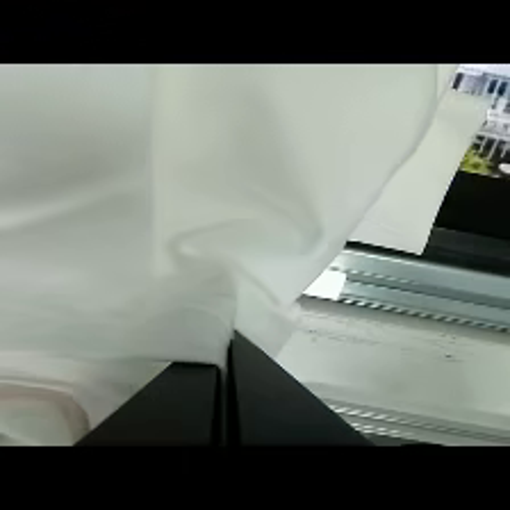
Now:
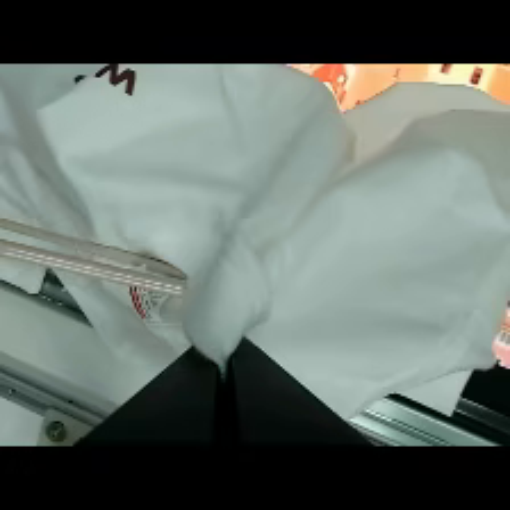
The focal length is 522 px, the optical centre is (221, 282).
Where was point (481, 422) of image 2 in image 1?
[463, 252]
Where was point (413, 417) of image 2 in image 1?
[378, 266]
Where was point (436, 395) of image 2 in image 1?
[404, 234]
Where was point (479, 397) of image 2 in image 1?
[459, 222]
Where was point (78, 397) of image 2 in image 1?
out of view
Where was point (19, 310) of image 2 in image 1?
out of view
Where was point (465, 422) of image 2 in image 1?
[443, 257]
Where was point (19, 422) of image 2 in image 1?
out of view
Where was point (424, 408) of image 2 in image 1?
[391, 251]
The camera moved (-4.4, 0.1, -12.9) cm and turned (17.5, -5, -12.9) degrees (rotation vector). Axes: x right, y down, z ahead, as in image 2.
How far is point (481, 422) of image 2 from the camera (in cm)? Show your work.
In image 1: (463, 252)
Lens distortion: small
Corrected for the turn = (463, 252) rotated by (-17.5, 5, 12.9) degrees = (516, 482)
Parallax in y = 482 - 422 = 60 px
Pixels from centre = 482 - 282 = 200 px
Depth = (focal length * move down - pixels from centre * move ahead) / parallax = (522 * 0.1 - 200 * (-12.9)) / 60 = (52.2 - (-2580)) / 60 = 2632.2 / 60 = 43.9 cm
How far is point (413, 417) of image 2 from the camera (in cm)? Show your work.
In image 1: (378, 266)
Lens distortion: small
Corrected for the turn = (378, 266) rotated by (-17.5, 5, 12.9) degrees = (419, 475)
Parallax in y = 475 - 417 = 58 px
Pixels from centre = 475 - 282 = 193 px
Depth = (focal length * move down - pixels from centre * move ahead) / parallax = (522 * 0.1 - 193 * (-12.9)) / 58 = (52.2 - (-2489.7)) / 58 = 2541.9 / 58 = 43.8 cm
